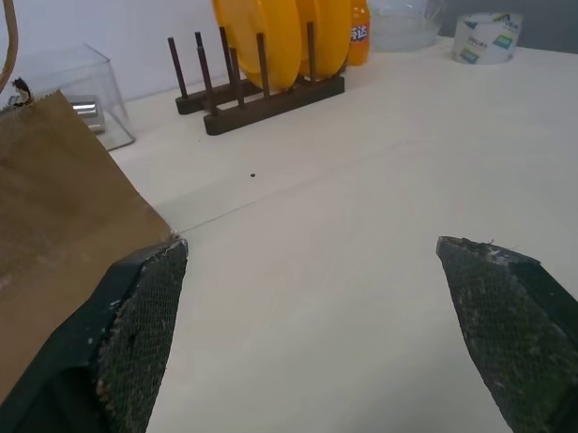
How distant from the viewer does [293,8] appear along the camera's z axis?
0.384 meters

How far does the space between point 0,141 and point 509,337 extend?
207mm

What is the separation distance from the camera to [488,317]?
0.259ft

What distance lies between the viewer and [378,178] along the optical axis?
12.70 inches

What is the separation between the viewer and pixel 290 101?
1.555 feet

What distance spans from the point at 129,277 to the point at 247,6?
42.8 centimetres

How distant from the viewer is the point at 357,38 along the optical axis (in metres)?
0.589

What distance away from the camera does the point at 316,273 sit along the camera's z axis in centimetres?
23.4

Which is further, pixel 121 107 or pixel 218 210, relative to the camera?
pixel 121 107

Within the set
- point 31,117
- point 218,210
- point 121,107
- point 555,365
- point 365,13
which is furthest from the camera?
point 365,13

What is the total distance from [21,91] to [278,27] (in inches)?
11.27

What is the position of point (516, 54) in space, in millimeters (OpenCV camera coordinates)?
(364, -260, 588)

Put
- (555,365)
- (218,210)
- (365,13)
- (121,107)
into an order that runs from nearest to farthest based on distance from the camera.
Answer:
(555,365) < (218,210) < (121,107) < (365,13)

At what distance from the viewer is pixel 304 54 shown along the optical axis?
1.630 ft

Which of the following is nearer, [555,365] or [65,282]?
[555,365]

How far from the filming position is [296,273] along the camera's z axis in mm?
236

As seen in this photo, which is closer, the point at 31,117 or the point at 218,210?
the point at 31,117

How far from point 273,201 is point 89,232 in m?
0.147

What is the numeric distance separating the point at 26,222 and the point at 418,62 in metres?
0.607

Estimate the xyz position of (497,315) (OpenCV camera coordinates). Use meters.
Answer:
(0.043, 0.020, 0.076)

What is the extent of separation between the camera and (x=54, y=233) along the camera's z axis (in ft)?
0.613

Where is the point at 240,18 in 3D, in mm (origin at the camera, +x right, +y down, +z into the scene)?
(-58, -241, 444)

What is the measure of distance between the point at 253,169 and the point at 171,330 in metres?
0.282
